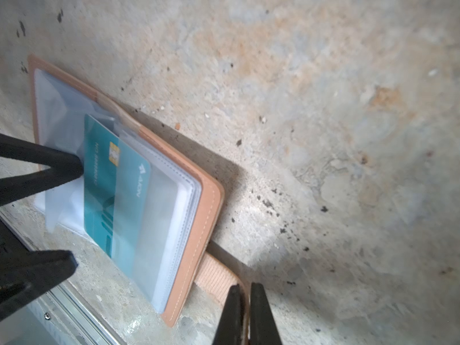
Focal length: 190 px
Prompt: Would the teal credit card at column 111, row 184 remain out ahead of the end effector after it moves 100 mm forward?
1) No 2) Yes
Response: 1)

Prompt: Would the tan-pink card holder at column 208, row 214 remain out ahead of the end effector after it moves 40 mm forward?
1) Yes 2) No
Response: 2)

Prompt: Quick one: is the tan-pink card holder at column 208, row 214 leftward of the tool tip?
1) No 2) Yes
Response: 2)

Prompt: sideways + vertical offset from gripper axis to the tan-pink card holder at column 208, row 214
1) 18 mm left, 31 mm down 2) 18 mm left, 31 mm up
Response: 2)

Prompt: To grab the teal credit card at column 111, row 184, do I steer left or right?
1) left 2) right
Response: 1)

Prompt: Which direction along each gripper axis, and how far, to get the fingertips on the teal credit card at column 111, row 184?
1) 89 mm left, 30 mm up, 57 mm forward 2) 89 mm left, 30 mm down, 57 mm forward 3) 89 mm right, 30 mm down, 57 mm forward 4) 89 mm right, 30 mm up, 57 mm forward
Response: 1)

